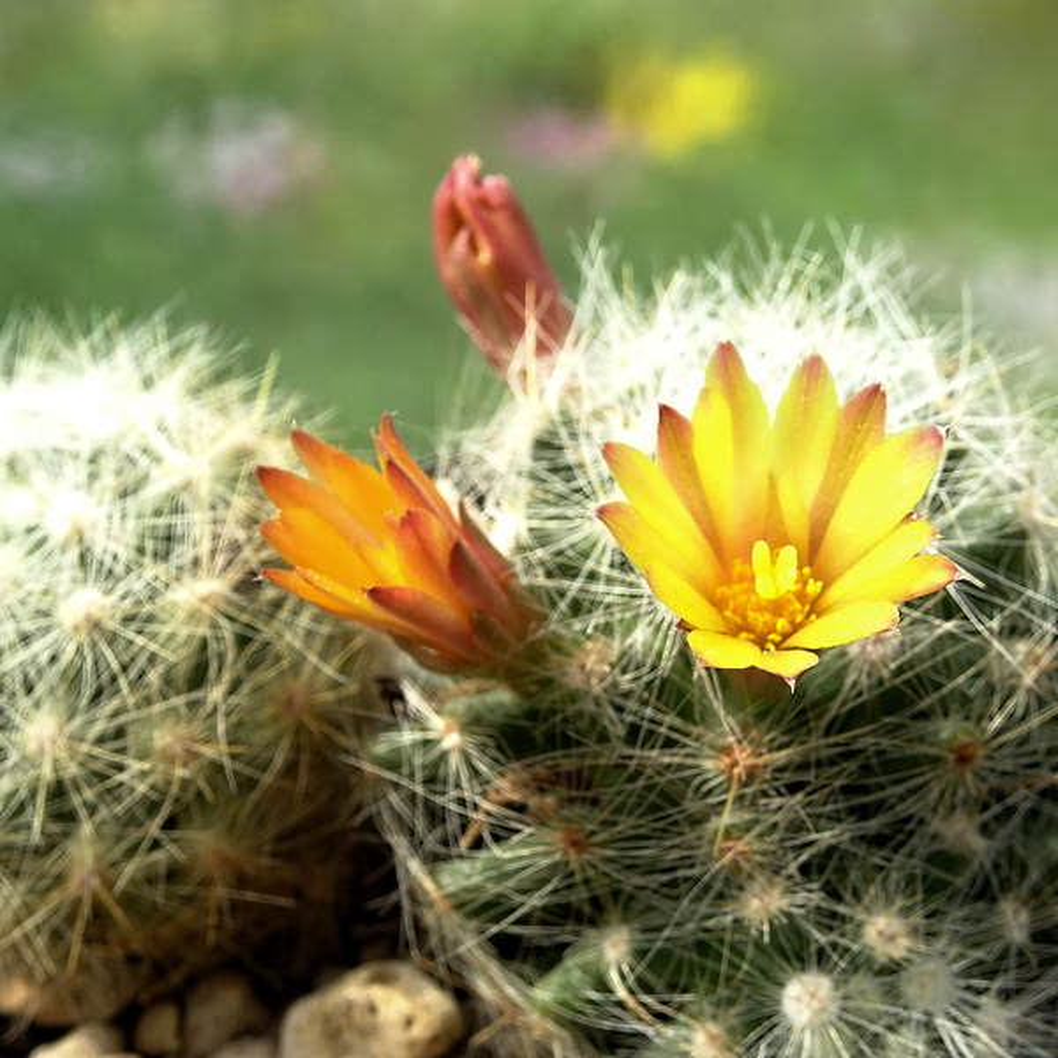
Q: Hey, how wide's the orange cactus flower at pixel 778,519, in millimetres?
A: 20 millimetres.
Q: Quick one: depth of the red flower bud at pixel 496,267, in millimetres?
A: 155 millimetres.
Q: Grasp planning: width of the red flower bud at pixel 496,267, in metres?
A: 0.008 metres.
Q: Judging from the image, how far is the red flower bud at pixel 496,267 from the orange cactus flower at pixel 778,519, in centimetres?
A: 4.1 centimetres.
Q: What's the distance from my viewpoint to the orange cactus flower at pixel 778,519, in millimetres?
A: 124 millimetres.
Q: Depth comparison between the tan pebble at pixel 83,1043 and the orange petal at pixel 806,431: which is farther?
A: The tan pebble.
